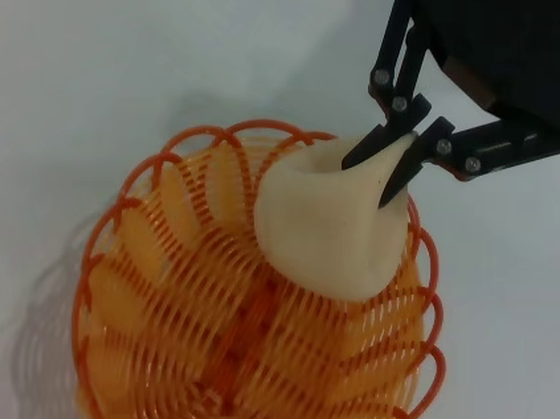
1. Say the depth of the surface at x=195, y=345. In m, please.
0.30 metres
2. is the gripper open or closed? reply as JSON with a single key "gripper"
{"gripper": "closed"}
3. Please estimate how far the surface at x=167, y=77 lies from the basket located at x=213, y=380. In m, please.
0.18 metres
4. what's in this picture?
A black gripper is pinching the edge of a soft-looking cream-colored object over an orange woven basket on a pale surface.
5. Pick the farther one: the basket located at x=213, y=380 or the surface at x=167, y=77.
the surface at x=167, y=77
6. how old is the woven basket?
Can't tell the basket's age from a photo.
